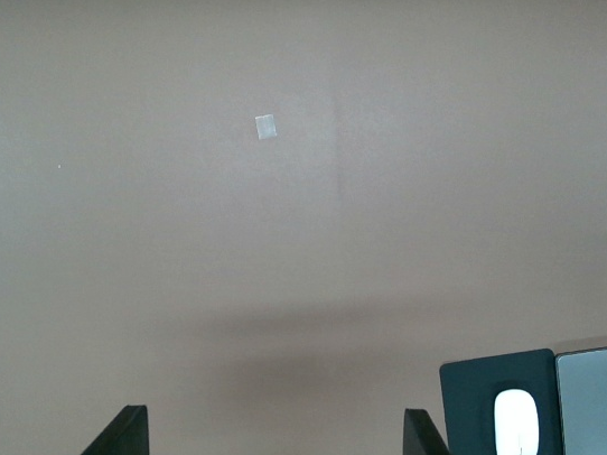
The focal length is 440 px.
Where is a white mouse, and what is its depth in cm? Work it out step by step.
Pixel: (516, 411)
Opposite edges: (496, 428), (538, 426)
Apparent span = √((538 − 496)² + (428 − 426)²) = 42 px
Physical span ≈ 5.9 cm
Distance = focal length × physical span ÷ apparent span = 440 × 5.9 ÷ 42 = 61.8 cm
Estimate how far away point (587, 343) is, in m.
0.607
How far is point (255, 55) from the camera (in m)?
0.571
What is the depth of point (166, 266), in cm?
60.2
